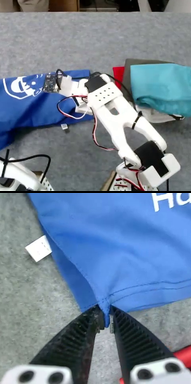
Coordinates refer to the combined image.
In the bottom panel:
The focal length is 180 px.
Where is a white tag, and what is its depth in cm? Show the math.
Pixel: (38, 248)
Edge pixels: (30, 255), (48, 243)
Size in the image = sqrt((48 - 30)^2 + (255 - 243)^2) = 22 px
True size: about 1.7 cm
Depth = focal length * true size / size in the image = 180 * 1.7 / 22 = 13.9 cm
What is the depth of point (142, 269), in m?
0.159
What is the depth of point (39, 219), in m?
0.140
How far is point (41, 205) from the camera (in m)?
0.136
